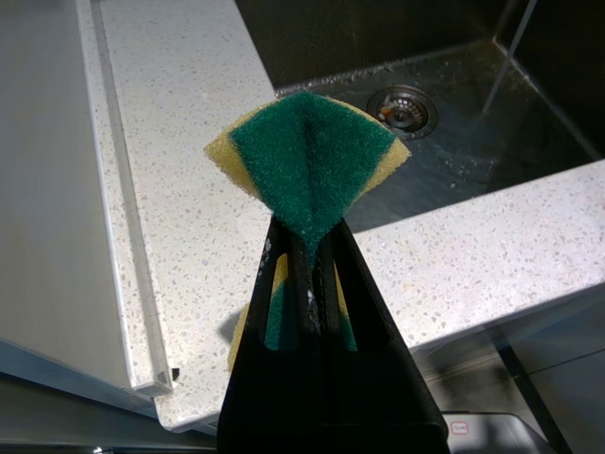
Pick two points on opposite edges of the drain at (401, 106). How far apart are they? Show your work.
Actual span ≈ 11.5 cm
Edges: (380, 89), (431, 131)
Span in pixels = √((431 − 380)² + (131 − 89)²) = 66 px
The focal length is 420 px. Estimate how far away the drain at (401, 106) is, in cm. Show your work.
Depth = focal length × actual span / span in pixels = 420 × 11.5 / 66 = 73.2 cm
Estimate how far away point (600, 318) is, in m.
0.709
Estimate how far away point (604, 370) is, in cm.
74.0
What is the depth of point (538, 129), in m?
0.682
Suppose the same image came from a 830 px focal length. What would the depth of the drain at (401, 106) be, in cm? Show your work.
Depth = focal length × actual span / span in pixels = 830 × 11.5 / 66 = 144.6 cm
